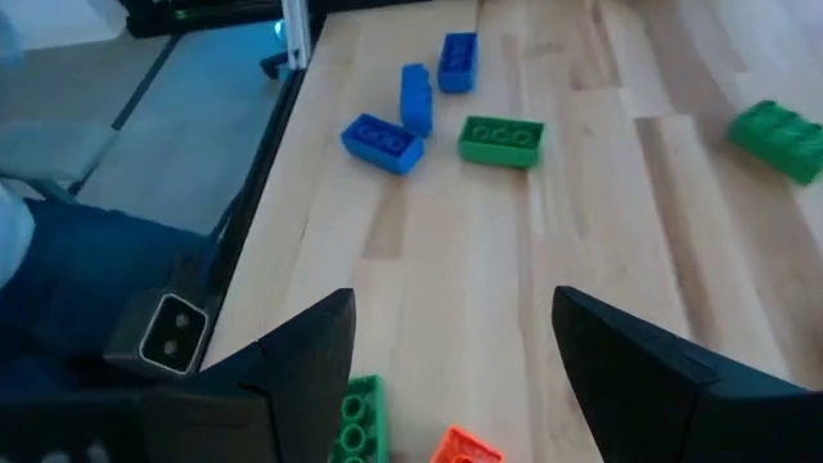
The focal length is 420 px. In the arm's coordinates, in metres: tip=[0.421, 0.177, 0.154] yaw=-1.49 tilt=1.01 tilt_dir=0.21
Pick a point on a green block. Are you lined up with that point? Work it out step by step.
Green block: pixel (502, 142)
Where the gripper would land if lowered vertically: (490, 430)
Error right in the picture ≈ 0.030 m
Error up in the picture ≈ 0.203 m
Picture right, in the arm's axes = (cos(yaw), sin(yaw)) = (cos(-1.49), sin(-1.49)) = (0.081, -0.997)
Picture up, in the arm's axes = (-sin(yaw), cos(yaw)) = (0.997, 0.081)
Move = error right × picture right + error up × picture up = 0.030 × (0.081, -0.997) + 0.203 × (0.997, 0.081) = (0.205, -0.013) m
New position = tip + move = (0.421, 0.177) + (0.205, -0.013) = (0.626, 0.164) m
Distance to move = √(0.205² + (-0.013)²) = 0.205 m
Lined up (within 0.02 m)? 0.205 ≥ 0.02, so no
